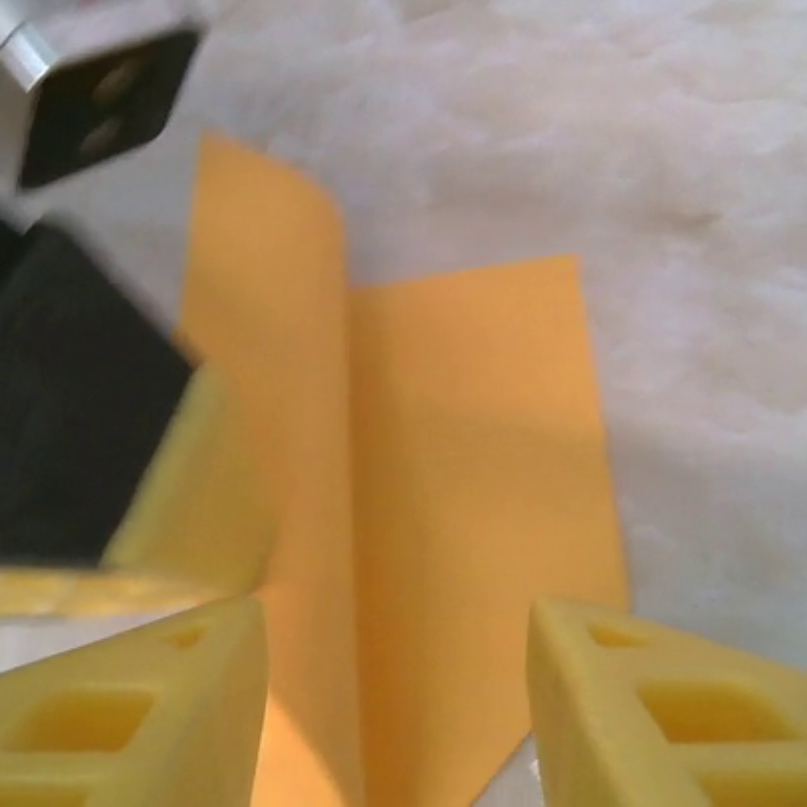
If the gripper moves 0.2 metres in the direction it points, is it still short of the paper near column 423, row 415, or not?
no
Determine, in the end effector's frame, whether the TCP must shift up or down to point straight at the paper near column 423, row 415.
down
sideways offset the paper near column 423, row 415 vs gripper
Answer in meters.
0.007 right
